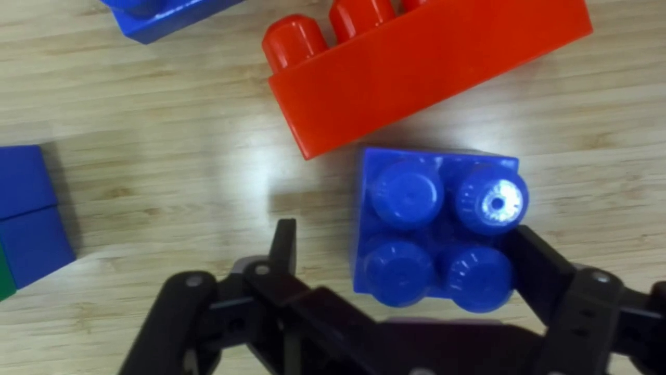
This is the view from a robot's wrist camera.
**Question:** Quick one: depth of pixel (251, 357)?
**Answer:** 8.5 inches

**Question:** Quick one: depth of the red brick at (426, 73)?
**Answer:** 6.0 inches

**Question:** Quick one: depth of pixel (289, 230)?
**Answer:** 5.6 inches

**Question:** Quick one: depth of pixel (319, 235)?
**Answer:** 8.0 inches

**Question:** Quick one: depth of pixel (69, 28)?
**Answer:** 7.2 inches

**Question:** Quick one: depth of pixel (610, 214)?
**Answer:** 7.8 inches

